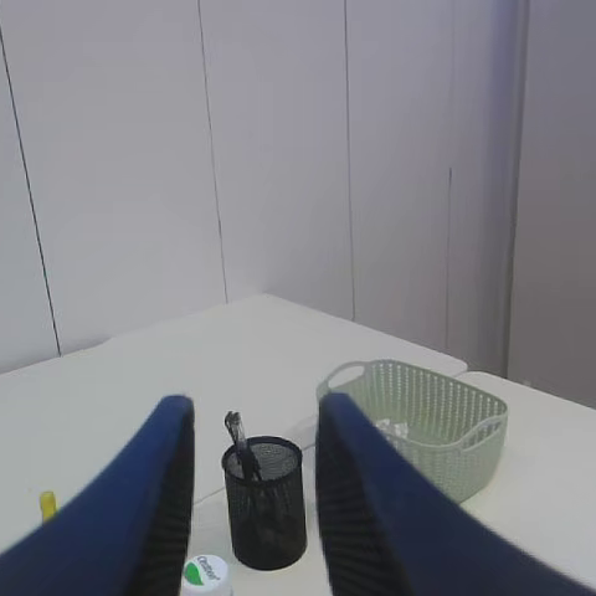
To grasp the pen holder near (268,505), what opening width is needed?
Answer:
7.5 centimetres
